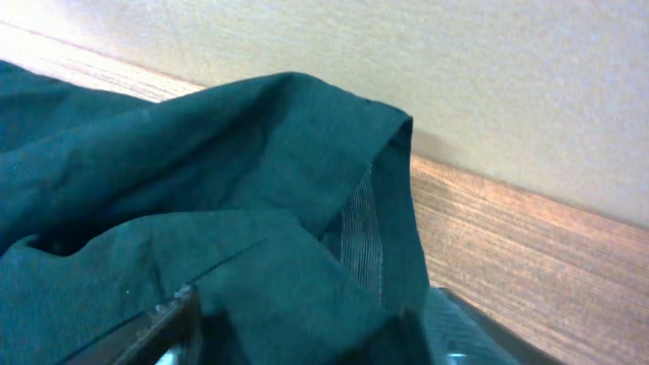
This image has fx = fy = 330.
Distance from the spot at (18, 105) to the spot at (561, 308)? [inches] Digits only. 13.3
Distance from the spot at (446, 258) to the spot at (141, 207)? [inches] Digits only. 6.7
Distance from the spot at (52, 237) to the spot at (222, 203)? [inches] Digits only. 3.1
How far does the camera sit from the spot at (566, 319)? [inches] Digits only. 6.6
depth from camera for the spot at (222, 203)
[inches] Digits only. 7.4
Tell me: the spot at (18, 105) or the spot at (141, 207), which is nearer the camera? spot at (141, 207)
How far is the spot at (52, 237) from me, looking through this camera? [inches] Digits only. 5.9
